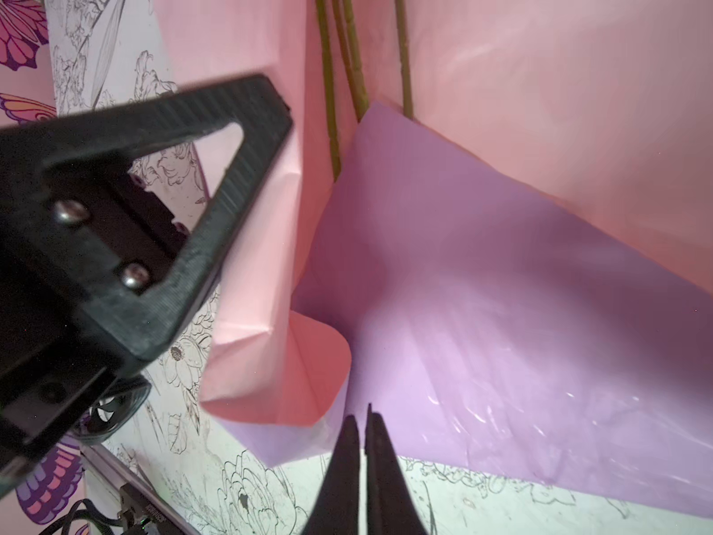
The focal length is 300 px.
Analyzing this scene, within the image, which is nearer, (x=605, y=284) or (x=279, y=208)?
(x=279, y=208)

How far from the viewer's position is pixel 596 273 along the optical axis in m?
0.120

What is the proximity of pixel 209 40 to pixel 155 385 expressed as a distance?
38.9cm

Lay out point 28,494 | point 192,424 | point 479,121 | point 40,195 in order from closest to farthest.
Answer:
point 40,195
point 479,121
point 192,424
point 28,494

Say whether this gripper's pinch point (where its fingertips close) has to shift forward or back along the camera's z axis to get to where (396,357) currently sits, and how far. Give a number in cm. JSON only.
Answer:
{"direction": "forward", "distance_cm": 7.9}

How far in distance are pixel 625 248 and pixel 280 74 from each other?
0.137m

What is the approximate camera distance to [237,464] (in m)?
0.280

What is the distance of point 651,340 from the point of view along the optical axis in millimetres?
113

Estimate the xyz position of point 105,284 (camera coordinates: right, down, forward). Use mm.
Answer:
(-68, 4, 82)

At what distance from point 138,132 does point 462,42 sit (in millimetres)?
139

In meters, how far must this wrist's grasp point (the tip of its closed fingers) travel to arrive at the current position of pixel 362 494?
0.133

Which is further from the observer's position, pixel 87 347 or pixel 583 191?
pixel 583 191

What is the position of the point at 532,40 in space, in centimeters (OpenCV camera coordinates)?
(7.4, -8.9, 12.3)

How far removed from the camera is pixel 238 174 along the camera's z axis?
88 millimetres

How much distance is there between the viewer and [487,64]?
5.26 inches

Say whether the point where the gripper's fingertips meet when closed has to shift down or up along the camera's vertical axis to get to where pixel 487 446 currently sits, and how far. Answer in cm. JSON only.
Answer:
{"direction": "down", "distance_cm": 3.5}

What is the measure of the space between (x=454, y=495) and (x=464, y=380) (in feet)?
0.204

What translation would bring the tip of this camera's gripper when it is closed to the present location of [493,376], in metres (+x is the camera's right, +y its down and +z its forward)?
(0.066, 0.001, 0.051)

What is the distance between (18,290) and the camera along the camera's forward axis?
8.2 centimetres

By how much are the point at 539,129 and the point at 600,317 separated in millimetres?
77

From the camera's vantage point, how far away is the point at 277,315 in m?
0.098

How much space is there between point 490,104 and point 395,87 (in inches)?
2.02

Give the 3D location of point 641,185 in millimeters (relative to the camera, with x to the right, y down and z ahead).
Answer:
(106, -29, 110)

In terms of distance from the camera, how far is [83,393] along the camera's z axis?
0.279ft

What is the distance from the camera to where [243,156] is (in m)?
0.088

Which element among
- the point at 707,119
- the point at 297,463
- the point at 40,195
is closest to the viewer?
the point at 40,195

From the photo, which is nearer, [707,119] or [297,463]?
[707,119]
